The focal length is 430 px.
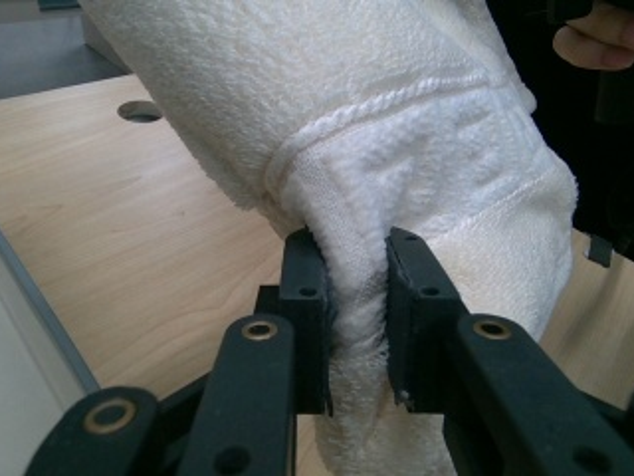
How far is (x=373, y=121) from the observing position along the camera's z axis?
0.100 metres

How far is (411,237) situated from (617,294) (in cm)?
39.4

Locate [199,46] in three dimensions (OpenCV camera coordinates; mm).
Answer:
(-28, -45, 100)

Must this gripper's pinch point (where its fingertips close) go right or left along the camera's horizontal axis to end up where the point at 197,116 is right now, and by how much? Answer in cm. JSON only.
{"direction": "left", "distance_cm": 3.3}

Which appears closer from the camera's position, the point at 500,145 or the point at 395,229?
the point at 395,229

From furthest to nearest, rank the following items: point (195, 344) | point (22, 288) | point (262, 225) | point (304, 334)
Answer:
1. point (262, 225)
2. point (195, 344)
3. point (22, 288)
4. point (304, 334)

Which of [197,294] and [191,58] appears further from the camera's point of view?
[197,294]

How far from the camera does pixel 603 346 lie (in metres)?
0.346

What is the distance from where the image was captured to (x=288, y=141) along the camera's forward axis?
0.092 m

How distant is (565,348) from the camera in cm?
33.7

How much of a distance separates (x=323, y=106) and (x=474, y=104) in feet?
0.215

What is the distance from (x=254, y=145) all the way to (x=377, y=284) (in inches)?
1.59

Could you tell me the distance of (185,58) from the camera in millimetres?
103

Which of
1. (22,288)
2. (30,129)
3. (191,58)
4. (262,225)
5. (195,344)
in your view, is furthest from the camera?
(30,129)

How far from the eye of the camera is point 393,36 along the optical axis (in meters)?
0.111

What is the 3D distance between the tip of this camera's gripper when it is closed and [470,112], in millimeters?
65

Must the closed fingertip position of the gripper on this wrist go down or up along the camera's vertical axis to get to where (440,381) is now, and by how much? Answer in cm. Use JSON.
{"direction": "down", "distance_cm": 1.9}

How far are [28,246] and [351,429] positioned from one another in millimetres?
309

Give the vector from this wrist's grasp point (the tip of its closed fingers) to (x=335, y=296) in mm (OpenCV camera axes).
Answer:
(-3, 5, -21)

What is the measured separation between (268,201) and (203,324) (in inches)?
8.06

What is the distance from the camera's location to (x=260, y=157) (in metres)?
0.095

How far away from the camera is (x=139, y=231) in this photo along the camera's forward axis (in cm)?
34.0

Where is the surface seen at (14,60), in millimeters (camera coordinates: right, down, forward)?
(-1157, -679, 1606)

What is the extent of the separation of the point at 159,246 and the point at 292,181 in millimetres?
266

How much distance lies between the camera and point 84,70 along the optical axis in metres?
1.651

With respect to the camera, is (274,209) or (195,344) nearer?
(274,209)

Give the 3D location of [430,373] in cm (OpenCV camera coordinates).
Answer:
(2.1, 2.5, 8.1)
